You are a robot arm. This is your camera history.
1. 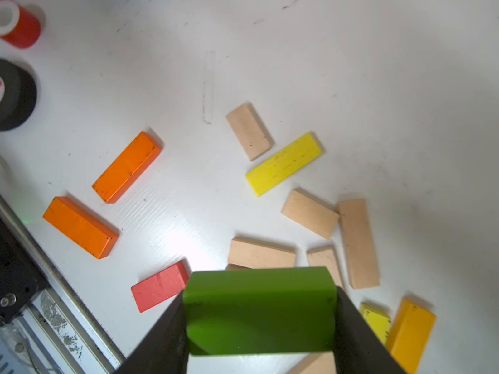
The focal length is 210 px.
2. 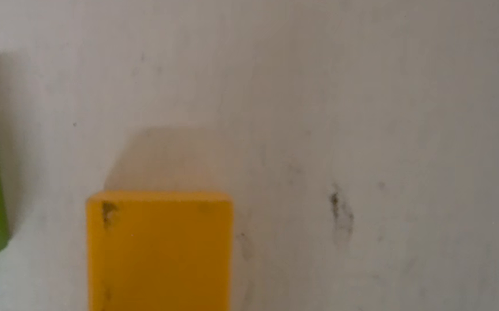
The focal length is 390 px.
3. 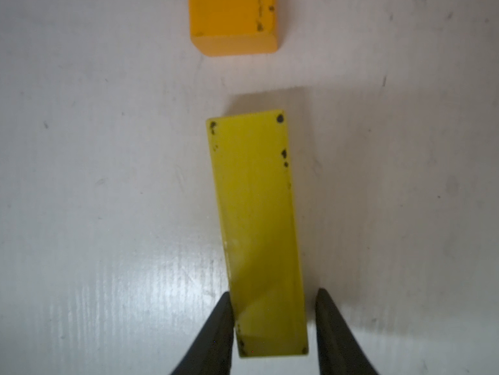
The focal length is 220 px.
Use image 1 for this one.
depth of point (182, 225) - 256 millimetres
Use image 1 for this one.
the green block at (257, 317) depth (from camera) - 80 millimetres
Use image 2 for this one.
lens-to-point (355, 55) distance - 97 millimetres
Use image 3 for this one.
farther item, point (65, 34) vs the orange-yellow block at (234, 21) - point (65, 34)
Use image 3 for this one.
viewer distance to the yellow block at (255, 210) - 75 millimetres
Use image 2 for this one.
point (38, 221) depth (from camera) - 81 millimetres
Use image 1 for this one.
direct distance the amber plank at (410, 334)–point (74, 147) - 446 millimetres
